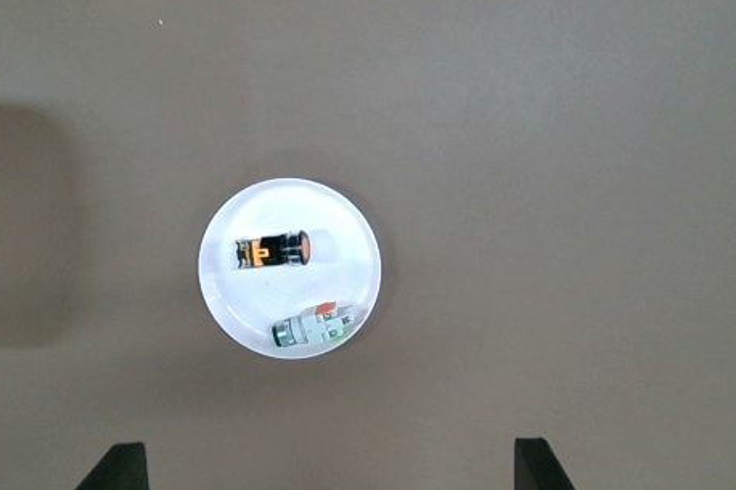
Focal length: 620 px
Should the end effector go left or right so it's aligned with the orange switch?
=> left
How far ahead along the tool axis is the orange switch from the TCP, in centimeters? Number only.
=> 44.1
